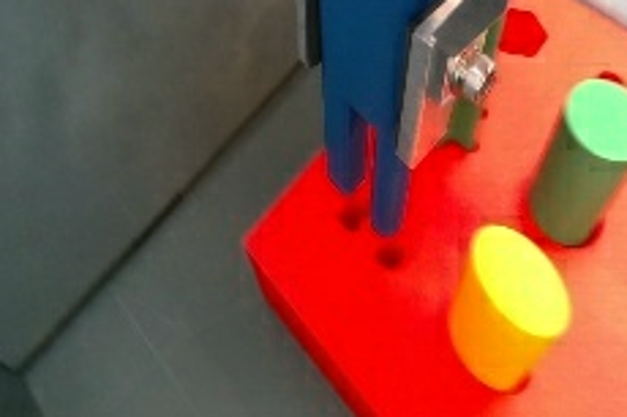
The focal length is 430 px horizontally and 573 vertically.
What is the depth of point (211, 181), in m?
0.289
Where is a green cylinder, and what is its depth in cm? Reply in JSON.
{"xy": [587, 156], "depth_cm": 16.5}
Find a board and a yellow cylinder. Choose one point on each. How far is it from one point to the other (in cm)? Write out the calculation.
Board: pixel (342, 314), depth ≈ 19.2 cm
Yellow cylinder: pixel (511, 303), depth ≈ 13.8 cm
Difference across the image ≈ 5.7 cm
Depth difference = 19.2 − 13.8 = 5.4 cm
Straight-line distance = √(difference across the image² + depth difference²) = √(5.7² + 5.4²) = 7.9 cm
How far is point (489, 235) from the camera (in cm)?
14.9
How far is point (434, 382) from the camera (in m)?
0.177
